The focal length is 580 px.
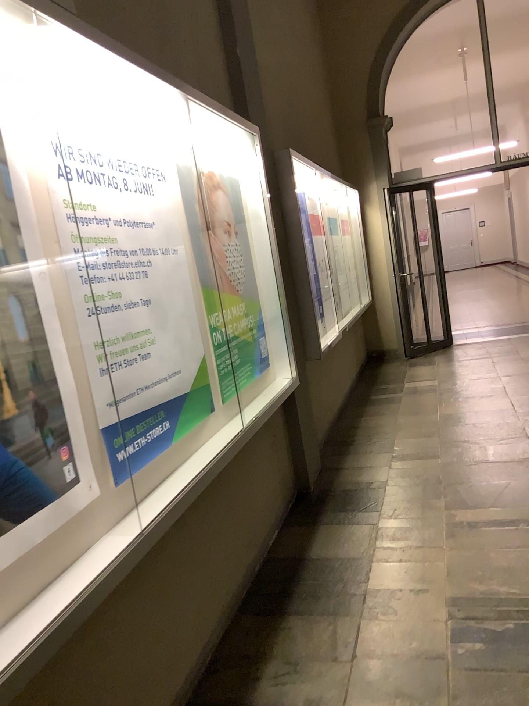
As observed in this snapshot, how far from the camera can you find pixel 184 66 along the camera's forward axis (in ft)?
9.08

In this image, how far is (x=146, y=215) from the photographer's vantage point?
2135 mm

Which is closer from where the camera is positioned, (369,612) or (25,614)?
(25,614)

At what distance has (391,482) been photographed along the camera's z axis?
12.0ft

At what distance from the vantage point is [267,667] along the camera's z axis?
2.15 metres

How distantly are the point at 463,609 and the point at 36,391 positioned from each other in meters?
1.83

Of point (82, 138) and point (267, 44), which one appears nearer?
point (82, 138)

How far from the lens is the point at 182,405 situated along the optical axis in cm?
223

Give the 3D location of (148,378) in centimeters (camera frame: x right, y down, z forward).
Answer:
(-39, 11, 201)

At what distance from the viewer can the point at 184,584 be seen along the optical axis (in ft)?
7.05

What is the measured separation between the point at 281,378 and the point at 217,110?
57.8 inches

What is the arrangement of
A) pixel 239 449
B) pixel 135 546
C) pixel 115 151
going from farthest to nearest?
pixel 239 449, pixel 115 151, pixel 135 546

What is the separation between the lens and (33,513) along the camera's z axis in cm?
135

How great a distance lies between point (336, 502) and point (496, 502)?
895mm

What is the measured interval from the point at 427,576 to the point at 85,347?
1.81 m

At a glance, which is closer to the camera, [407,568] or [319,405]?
[407,568]

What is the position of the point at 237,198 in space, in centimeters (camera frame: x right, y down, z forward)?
(-14, -80, 318)

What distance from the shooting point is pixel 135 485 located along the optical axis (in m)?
1.86

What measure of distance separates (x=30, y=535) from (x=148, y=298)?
959mm

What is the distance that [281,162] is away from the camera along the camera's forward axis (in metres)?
4.28

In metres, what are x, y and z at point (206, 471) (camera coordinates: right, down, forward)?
(-0.20, 0.46, 2.11)

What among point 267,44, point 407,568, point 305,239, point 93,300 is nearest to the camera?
point 93,300

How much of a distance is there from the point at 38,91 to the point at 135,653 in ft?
5.38
